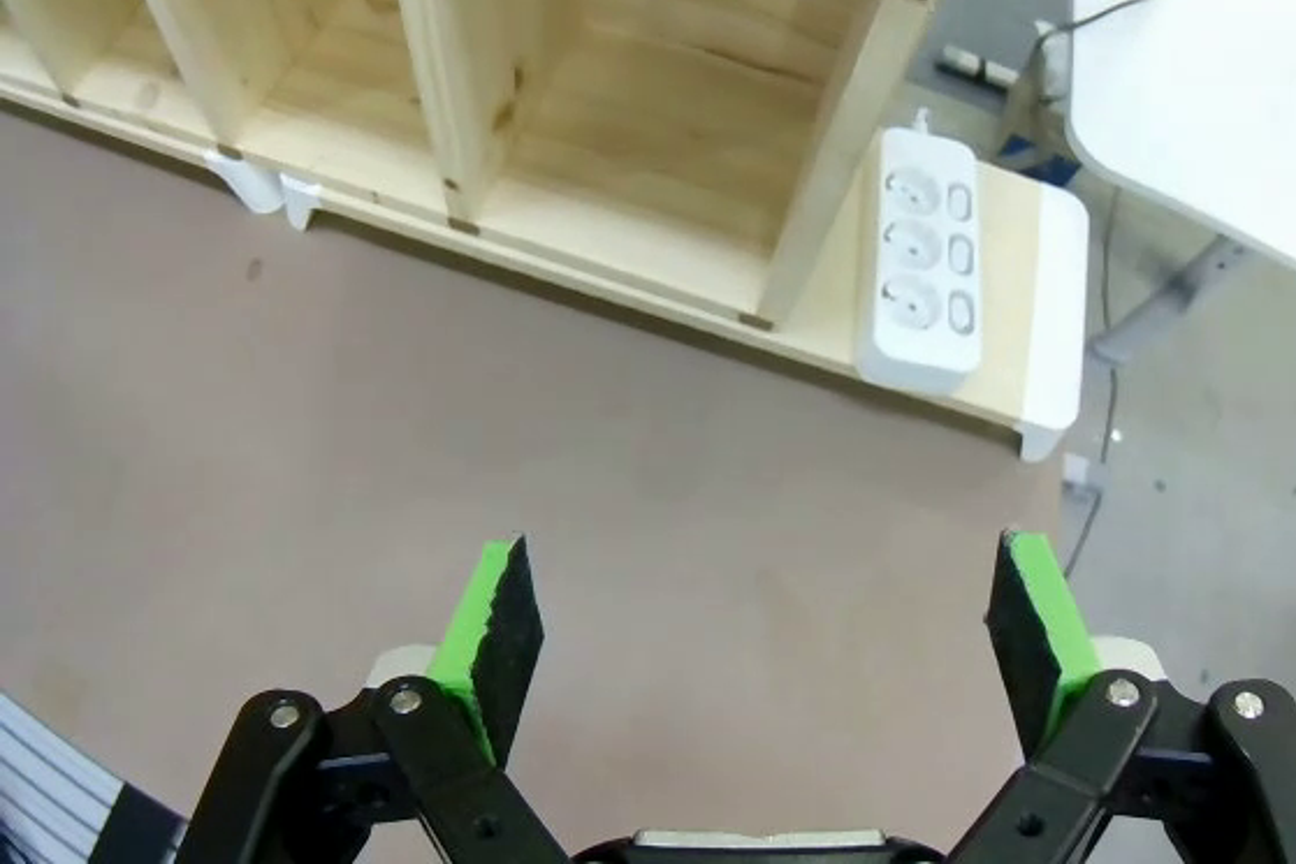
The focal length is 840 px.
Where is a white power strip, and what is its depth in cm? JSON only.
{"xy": [947, 262], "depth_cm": 51.5}
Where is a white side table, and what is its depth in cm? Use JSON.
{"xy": [1253, 100], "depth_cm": 83.0}
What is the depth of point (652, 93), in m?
0.555
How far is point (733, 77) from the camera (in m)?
0.569
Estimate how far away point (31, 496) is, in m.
0.421
